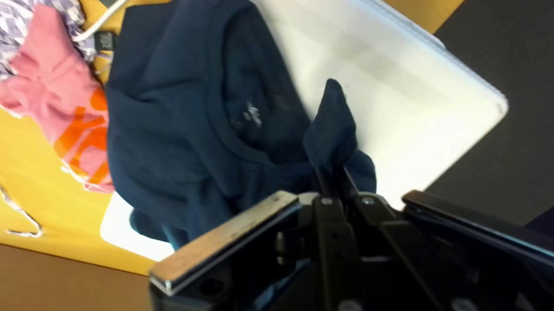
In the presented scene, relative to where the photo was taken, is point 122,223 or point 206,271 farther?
point 122,223

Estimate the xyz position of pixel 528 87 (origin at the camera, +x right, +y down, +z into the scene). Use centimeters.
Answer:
(94.1, -25.3, 118.5)

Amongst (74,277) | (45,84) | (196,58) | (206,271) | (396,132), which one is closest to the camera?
(206,271)

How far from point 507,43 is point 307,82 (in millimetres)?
1191

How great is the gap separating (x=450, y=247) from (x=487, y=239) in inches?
0.48

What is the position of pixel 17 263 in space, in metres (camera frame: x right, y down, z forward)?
(-0.491, 0.206, 0.602)

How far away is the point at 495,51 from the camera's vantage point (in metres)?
1.120

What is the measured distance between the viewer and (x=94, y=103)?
420 millimetres

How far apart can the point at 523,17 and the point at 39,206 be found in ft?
4.740

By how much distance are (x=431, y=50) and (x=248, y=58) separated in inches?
5.45

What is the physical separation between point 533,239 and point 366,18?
7.16 inches

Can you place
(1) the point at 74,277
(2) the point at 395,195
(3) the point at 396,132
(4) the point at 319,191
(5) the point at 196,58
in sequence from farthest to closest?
(1) the point at 74,277 → (2) the point at 395,195 → (3) the point at 396,132 → (5) the point at 196,58 → (4) the point at 319,191

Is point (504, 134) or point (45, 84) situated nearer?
point (45, 84)

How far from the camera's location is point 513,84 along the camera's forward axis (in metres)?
1.181

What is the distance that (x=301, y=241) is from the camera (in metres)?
0.122

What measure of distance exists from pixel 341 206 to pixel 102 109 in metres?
0.404

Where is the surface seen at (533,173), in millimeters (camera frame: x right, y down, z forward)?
(1139, 80, 1406)

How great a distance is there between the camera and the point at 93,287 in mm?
614

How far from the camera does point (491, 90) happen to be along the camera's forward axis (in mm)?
257

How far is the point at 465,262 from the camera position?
11.1 centimetres

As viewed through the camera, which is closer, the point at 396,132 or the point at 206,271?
the point at 206,271

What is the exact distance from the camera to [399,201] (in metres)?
0.319

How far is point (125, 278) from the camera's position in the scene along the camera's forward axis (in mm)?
648
